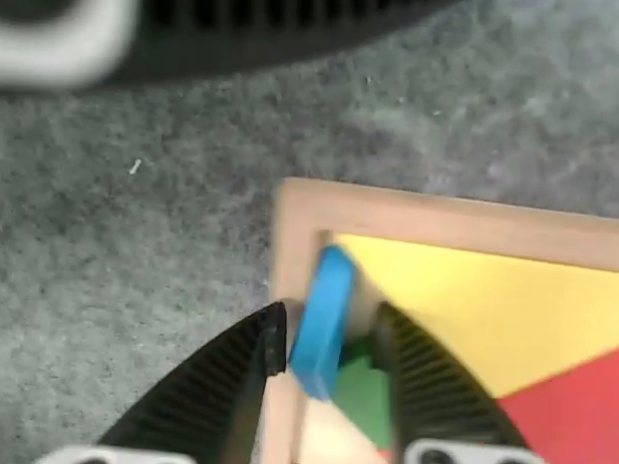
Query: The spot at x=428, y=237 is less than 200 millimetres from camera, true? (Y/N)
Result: Y
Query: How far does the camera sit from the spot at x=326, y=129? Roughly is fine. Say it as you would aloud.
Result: One hundred seven millimetres
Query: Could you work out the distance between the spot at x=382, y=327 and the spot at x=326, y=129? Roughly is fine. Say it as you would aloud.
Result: Fifty millimetres
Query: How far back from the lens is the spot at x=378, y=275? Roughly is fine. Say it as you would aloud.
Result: One hundred twenty millimetres
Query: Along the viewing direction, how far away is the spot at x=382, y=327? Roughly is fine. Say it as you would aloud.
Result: One hundred fourteen millimetres
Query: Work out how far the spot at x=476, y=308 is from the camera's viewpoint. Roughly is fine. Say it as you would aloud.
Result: One hundred twenty-one millimetres
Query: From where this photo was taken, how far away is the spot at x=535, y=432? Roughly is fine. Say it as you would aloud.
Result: One hundred forty-one millimetres
